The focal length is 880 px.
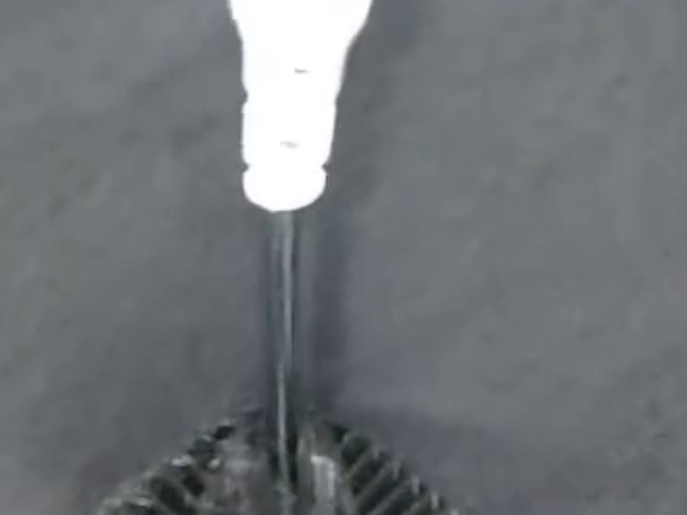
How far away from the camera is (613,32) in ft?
0.332

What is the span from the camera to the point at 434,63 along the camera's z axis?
102 millimetres

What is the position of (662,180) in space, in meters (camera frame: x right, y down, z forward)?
(0.038, -0.009, 0.107)

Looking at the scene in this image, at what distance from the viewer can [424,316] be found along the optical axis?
0.371 ft

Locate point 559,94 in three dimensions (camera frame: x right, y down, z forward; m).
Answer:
(0.025, -0.019, 0.103)

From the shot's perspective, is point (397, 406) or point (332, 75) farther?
point (397, 406)

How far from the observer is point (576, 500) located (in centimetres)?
12.3

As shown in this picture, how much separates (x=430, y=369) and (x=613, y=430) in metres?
0.027

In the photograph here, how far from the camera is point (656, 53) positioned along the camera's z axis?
4.02 inches

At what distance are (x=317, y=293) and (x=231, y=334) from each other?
1.2cm

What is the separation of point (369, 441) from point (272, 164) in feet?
0.128

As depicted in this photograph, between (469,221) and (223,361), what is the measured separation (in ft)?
0.119

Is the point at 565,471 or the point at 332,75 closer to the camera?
the point at 332,75

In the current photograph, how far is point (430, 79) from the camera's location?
103 millimetres

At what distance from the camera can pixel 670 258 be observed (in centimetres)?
11.1

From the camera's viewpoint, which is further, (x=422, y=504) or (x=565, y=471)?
(x=565, y=471)

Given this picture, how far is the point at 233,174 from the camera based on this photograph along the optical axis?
106 mm

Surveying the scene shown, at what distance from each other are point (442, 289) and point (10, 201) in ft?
0.175

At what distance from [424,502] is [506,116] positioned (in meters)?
0.046

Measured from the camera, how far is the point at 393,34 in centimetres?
10.1

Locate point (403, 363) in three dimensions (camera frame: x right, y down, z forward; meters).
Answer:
(0.008, 0.014, 0.115)
